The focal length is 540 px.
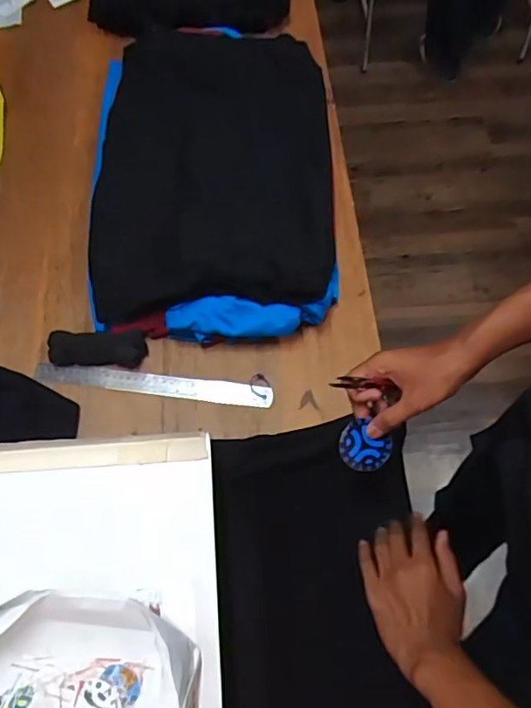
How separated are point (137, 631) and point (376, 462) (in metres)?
0.287

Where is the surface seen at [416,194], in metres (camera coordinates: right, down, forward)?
(0.503, -0.526, 1.852)

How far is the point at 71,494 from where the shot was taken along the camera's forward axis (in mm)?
511

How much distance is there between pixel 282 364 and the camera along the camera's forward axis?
745 mm

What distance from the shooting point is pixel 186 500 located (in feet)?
1.686

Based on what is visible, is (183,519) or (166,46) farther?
(166,46)

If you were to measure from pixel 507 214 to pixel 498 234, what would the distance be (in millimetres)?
88

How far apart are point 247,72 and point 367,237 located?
0.929 m

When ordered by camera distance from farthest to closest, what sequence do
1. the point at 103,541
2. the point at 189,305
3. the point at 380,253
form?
1. the point at 380,253
2. the point at 189,305
3. the point at 103,541

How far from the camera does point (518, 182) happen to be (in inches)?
74.84

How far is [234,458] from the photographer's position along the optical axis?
626 mm

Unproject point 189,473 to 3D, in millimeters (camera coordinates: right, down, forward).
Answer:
(-74, 118, 522)

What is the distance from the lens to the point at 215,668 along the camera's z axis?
0.449m

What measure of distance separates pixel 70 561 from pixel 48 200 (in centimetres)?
59.3

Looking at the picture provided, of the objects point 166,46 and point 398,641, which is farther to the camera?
point 166,46

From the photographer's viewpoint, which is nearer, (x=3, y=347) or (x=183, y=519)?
(x=183, y=519)

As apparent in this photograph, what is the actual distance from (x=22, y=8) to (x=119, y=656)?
44.48 inches

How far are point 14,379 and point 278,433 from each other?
0.359 m

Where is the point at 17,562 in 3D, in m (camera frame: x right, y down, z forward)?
(-0.230, 0.194, 0.488)

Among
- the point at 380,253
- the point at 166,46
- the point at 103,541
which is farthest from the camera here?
the point at 380,253

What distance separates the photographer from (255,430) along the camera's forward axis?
699 millimetres

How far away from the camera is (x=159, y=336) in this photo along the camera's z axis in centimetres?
75.5

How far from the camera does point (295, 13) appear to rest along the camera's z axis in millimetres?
1075
